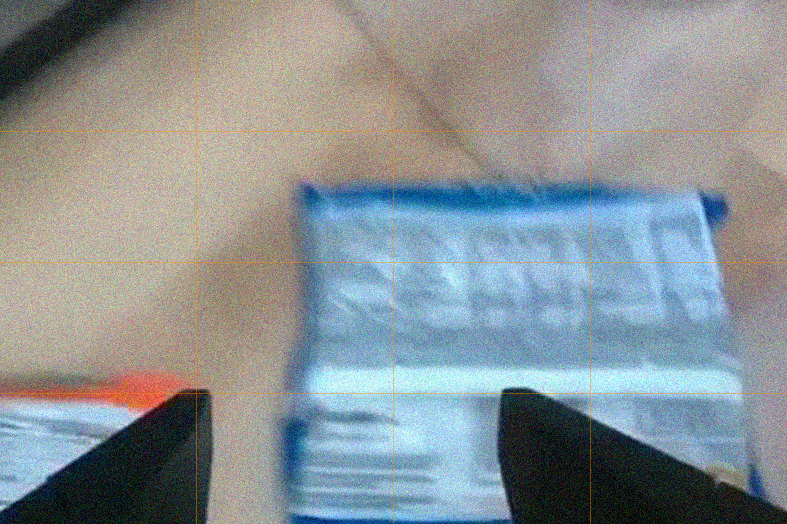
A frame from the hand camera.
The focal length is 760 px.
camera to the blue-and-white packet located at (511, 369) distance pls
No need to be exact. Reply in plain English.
203 mm or so.
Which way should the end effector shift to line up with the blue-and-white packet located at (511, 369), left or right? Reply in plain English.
Should be right.
